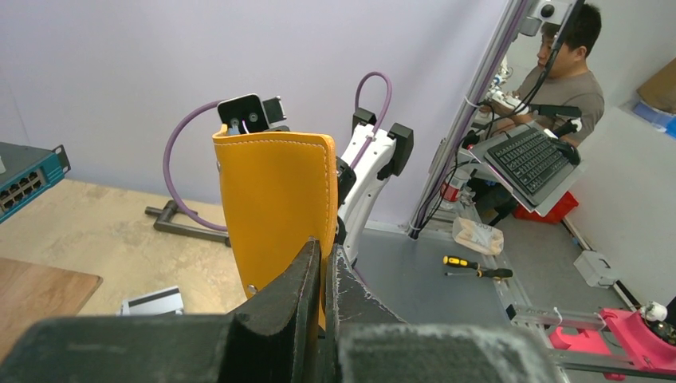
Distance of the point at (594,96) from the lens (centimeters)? Around 133.7 centimeters.
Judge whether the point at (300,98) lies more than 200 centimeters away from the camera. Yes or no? no
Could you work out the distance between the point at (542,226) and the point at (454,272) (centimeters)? Straight line: 224.5 centimeters.
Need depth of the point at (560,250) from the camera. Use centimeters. It's roughly 253.4 centimeters from the lens.
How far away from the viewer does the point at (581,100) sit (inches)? Roughly 52.8 inches.
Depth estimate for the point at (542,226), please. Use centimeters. It's roughly 274.8 centimeters from the lens.
